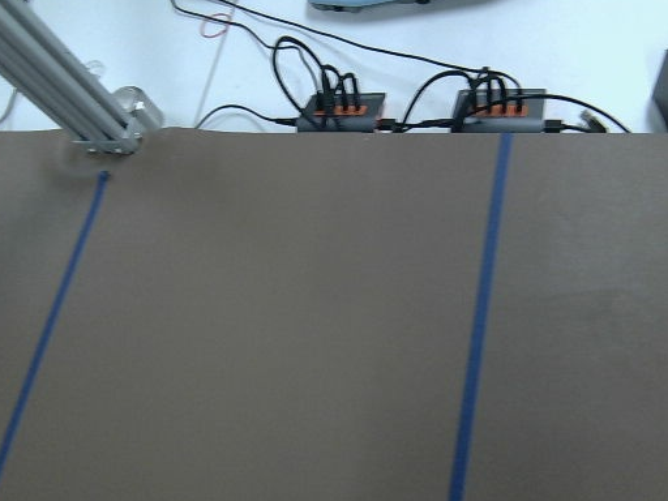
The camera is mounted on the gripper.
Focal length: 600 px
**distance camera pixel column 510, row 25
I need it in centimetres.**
Approximately 69.7 centimetres

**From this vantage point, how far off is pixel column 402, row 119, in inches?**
Approximately 27.2 inches

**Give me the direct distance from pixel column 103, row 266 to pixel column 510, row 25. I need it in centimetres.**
Approximately 52.1 centimetres

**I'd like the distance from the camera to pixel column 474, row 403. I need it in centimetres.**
Approximately 44.7 centimetres

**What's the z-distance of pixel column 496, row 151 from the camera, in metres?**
Approximately 0.522 metres

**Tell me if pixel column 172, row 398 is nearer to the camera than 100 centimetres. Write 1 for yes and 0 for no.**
1

